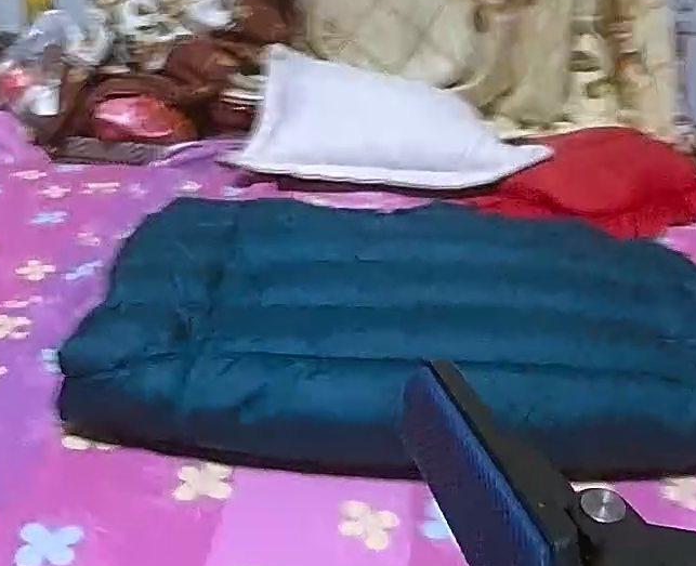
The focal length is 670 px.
camera depth of pixel (31,320) ... 529 millimetres
less depth (the pillow near (371,136) vs pixel (200,278)) ... pixel (200,278)
range offset pixel (37,116) behind pixel (175,503) ... 595 millimetres
real distance the pillow near (371,136) to pixel (175,503) ... 625 millimetres
lens-to-pixel (30,57) distance ... 1000 millimetres
pixel (411,101) distance to camera ... 977 millimetres
